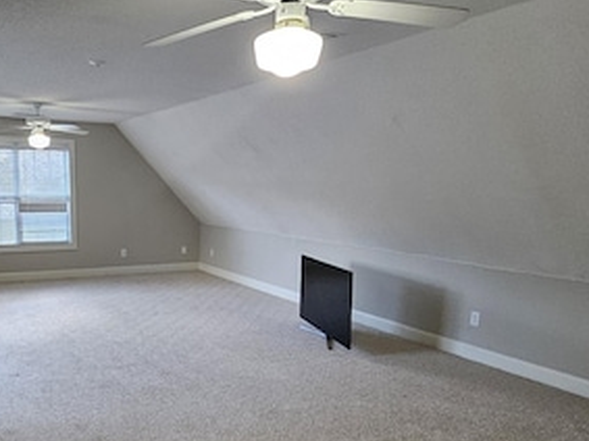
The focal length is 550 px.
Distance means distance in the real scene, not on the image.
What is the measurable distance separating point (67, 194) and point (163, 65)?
4.16 m

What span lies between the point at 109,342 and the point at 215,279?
3.18 meters

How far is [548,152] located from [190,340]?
2969 mm

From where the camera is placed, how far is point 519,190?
3814 mm

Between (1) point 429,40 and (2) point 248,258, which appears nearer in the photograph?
(1) point 429,40

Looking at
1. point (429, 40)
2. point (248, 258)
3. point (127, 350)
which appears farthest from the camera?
point (248, 258)

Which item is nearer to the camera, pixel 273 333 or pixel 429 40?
pixel 429 40

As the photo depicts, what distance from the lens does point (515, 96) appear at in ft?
10.8

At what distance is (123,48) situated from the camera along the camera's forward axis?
346cm

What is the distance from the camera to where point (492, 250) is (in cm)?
444

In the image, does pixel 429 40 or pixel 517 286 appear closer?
pixel 429 40

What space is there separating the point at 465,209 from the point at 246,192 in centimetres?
273

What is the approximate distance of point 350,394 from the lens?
12.1 feet

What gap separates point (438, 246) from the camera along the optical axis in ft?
15.9

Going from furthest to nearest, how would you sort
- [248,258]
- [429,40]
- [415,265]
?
[248,258] → [415,265] → [429,40]

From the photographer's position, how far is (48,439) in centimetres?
265

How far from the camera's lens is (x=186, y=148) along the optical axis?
6343mm

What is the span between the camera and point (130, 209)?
7787 mm

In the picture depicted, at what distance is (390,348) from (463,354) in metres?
0.56

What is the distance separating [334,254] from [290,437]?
3.22 m

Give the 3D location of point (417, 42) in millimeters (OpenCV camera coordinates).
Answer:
(617, -934, 3361)

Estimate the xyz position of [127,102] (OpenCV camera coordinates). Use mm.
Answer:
(-1677, -1137, 5429)

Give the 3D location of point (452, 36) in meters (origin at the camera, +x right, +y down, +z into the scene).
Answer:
(0.76, -0.91, 3.22)
